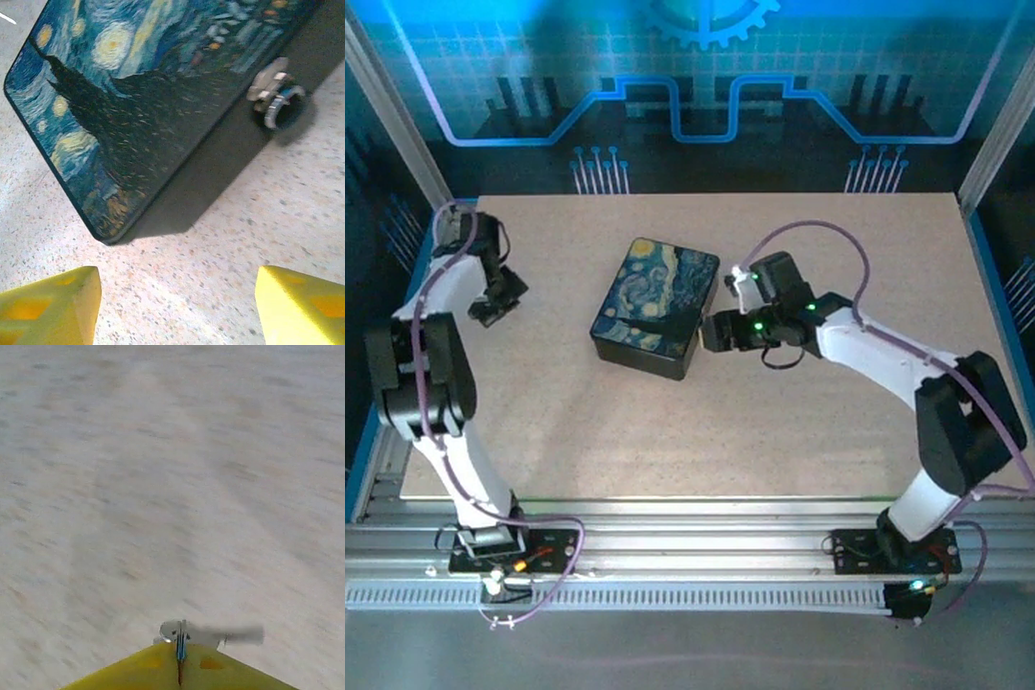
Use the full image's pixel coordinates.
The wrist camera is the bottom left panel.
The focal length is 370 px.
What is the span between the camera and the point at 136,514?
0.155 m

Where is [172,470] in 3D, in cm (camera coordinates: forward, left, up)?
(15.5, 0.0, 1.9)

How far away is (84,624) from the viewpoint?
15.7 centimetres

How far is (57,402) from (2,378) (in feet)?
0.073

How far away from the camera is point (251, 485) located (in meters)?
0.159

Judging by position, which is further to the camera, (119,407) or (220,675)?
(119,407)

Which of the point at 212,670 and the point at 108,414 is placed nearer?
the point at 212,670

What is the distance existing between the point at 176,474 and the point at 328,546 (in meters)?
0.075

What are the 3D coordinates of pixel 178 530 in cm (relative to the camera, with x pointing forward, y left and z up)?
(15.7, -0.3, -0.6)

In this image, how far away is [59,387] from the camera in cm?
14.7

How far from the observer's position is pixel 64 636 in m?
0.156

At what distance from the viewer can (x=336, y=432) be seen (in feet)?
0.527

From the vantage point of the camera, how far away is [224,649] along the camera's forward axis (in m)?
0.164

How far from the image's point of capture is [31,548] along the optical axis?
15.2cm

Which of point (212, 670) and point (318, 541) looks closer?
point (212, 670)

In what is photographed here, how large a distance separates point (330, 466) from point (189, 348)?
0.077 meters

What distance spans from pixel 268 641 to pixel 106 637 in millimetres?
72
